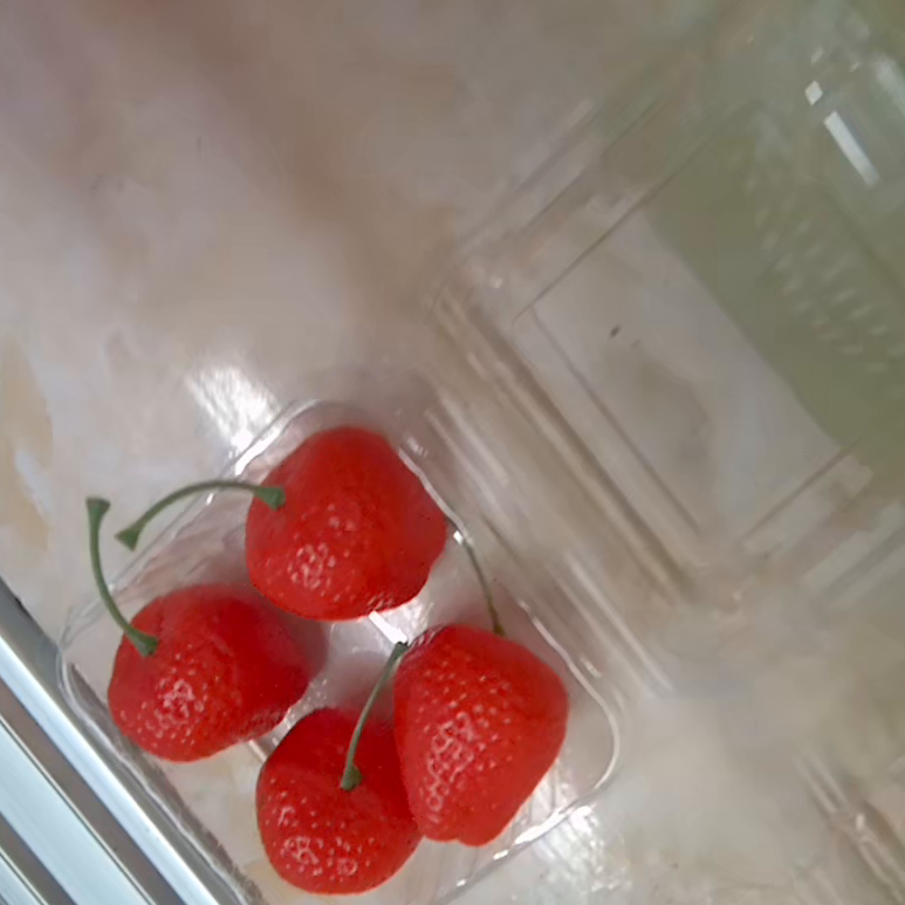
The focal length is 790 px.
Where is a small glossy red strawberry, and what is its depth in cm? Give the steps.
Pixel: (482, 703)
Edges: (395, 736), (564, 736)
Size in the image = 564 - 395 = 169 px
Real size ≈ 3.6 cm
Depth = focal length × real size / size in the image = 790 × 3.6 / 169 = 16.8 cm
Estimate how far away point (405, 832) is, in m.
0.177
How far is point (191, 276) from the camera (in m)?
0.179
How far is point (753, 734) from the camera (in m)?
0.182
